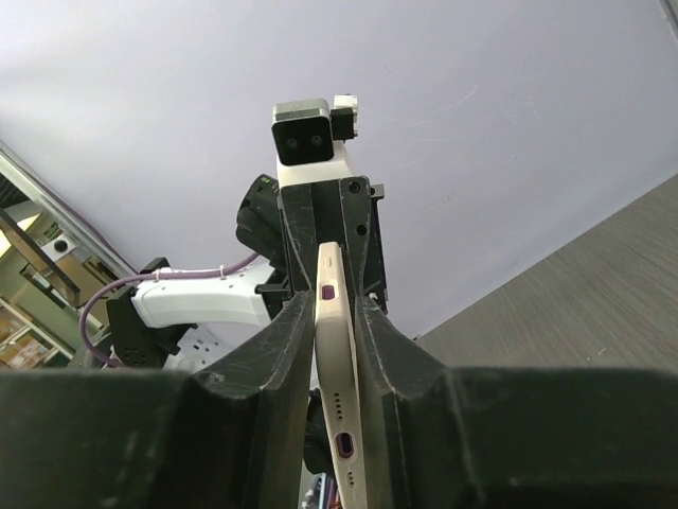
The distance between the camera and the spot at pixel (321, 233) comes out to 11.4 inches.
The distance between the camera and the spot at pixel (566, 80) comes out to 26.3 inches.
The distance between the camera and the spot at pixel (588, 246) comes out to 26.2 inches.
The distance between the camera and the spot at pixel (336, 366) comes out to 5.3 inches.
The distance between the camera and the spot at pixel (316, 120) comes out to 11.3 inches.
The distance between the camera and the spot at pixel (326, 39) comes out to 26.1 inches.
